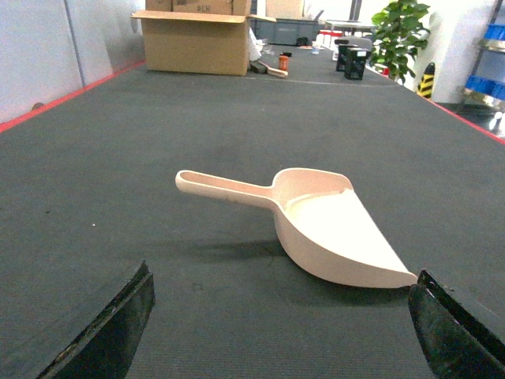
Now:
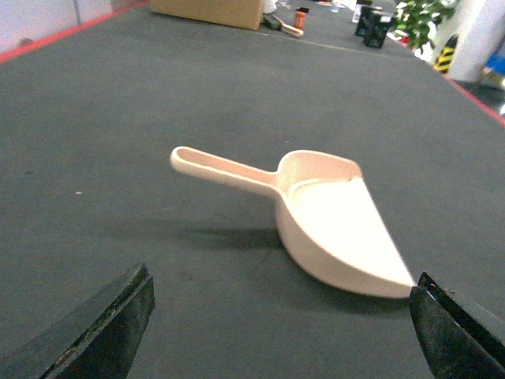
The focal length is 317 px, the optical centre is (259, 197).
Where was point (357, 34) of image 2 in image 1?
[338, 70]
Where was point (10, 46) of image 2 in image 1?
[25, 110]
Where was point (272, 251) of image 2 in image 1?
[276, 258]
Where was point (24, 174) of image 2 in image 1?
[43, 213]
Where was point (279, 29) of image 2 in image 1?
[266, 72]
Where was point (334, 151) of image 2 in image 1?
[326, 169]
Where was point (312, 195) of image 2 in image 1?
[307, 208]
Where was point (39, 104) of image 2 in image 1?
[52, 155]
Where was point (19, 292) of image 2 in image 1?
[46, 312]
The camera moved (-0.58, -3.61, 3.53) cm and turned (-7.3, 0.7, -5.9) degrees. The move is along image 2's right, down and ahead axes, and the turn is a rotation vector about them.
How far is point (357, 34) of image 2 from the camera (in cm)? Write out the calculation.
In image 1: (338, 70)
Lens distortion: small
With the camera's turn undone = (338, 70) rotated by (7.3, -0.7, 5.9) degrees = (354, 30)
Parallax in y = 30 − 34 = -4 px, too small to triangulate
Depth ≈ 157.6 cm
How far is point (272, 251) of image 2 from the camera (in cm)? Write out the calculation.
In image 1: (276, 258)
Lens distortion: small
With the camera's turn undone = (276, 258) rotated by (7.3, -0.7, 5.9) degrees = (268, 218)
Parallax in y = 218 − 251 = -33 px
Pixels from centre = 218 − 197 = 21 px
Depth = (focal length × move down − pixels from centre × move ahead) ÷ parallax = (317 × (-3.61) − 21 × 3.53) ÷ (-33) = (-1144.37 − 74.13) ÷ (-33) = -1218.5 ÷ (-33) = 36.9 cm
